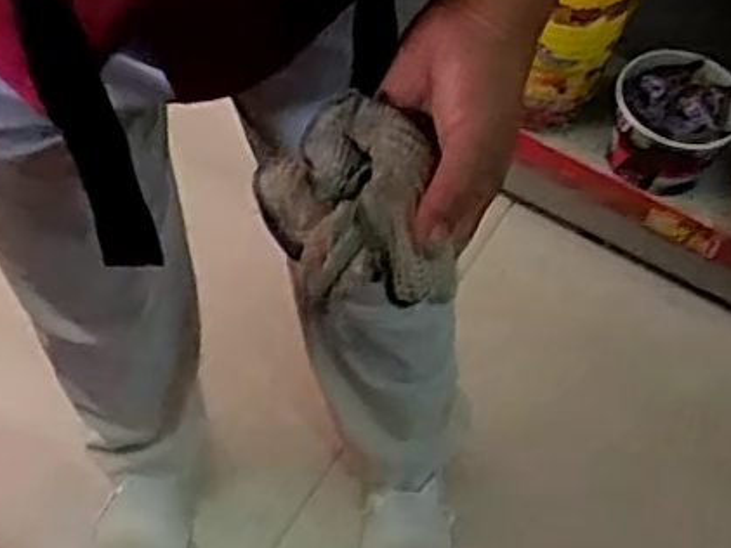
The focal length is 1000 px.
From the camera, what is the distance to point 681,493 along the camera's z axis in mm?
1304

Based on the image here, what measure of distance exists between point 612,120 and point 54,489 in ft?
2.546

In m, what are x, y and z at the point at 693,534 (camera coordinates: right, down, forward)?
(0.405, 0.323, 1.235)

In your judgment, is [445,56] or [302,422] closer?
[445,56]

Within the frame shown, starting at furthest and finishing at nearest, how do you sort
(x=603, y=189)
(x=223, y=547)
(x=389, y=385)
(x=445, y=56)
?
(x=603, y=189) > (x=223, y=547) > (x=389, y=385) > (x=445, y=56)

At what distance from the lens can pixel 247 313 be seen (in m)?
1.120

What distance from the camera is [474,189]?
18.29 inches

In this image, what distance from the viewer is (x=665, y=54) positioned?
120.6 centimetres

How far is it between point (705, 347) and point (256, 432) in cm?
68.8

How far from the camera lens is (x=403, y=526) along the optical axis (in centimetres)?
111.0

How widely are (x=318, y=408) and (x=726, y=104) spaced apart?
1.922 ft

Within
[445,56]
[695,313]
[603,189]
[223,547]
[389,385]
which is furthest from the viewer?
[695,313]

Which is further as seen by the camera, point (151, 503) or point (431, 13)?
point (151, 503)

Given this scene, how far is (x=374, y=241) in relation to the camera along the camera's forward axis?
0.461 m

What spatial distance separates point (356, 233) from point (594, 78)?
79.7 cm

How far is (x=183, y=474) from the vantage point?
1.114 m

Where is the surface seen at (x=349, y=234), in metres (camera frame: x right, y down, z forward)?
(-0.007, -0.018, 0.468)

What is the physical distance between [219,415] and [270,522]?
131 mm

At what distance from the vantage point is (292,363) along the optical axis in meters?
1.135

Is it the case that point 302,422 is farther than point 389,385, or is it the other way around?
point 302,422

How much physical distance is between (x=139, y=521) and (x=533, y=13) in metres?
0.810

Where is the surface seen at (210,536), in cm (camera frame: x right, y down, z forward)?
(-16.9, 28.7, 110.0)

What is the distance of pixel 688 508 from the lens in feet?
4.193
